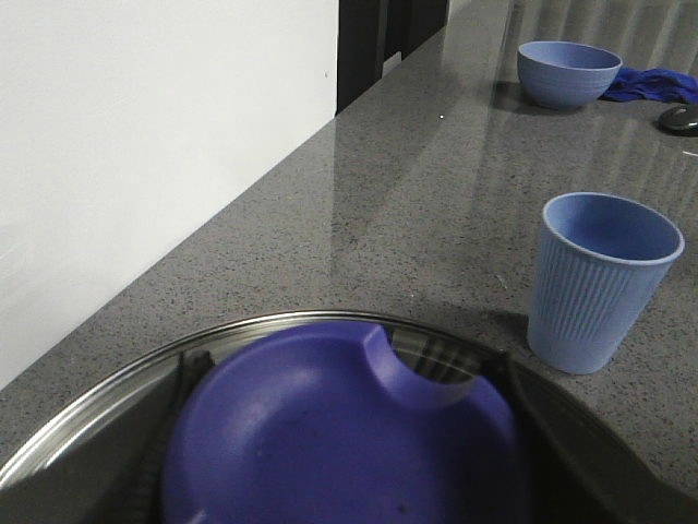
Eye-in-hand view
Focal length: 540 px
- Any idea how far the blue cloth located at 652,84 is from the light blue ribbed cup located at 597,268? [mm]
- Measured in 3D, the distance from the blue cloth located at 652,84 to the light blue ribbed cup located at 597,268 is 710 mm.
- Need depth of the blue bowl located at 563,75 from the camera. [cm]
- Along the camera's viewing axis, the blue bowl located at 563,75 is 76 cm out.
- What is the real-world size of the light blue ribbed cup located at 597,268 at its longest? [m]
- Judging from the image, the light blue ribbed cup located at 597,268 is about 0.12 m long.
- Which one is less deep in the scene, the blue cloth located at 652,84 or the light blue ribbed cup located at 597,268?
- Comparing the blue cloth located at 652,84 and the light blue ribbed cup located at 597,268, the smaller distance from the camera belongs to the light blue ribbed cup.
